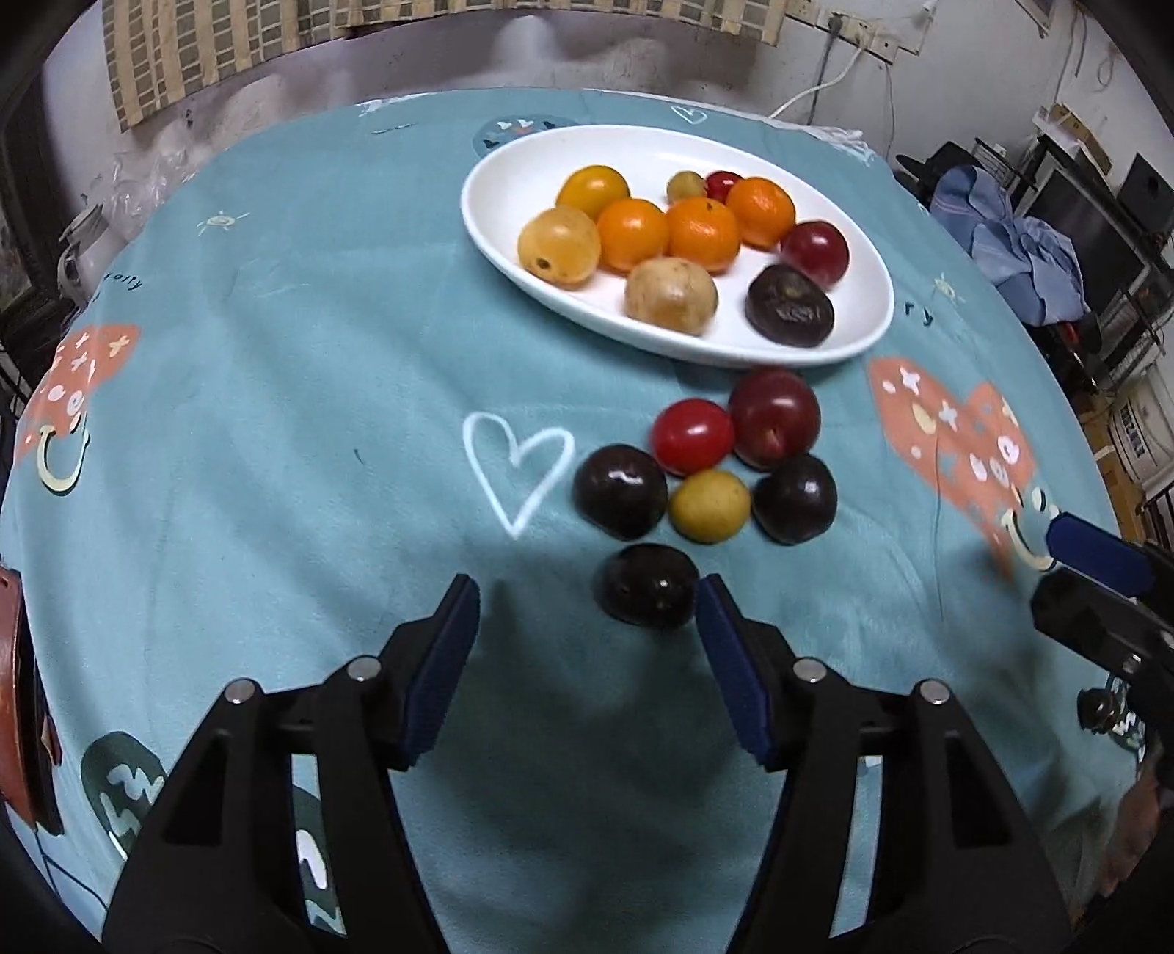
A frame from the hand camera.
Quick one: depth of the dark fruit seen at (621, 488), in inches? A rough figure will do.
It's about 6 inches away.

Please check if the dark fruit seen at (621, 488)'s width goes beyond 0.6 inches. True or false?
true

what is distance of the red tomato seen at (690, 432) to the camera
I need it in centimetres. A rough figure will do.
I'd say 15 centimetres.

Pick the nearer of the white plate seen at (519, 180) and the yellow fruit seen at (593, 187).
It looks like the yellow fruit is nearer.

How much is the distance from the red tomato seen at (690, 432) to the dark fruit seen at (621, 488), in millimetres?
That's roughly 33 millimetres.

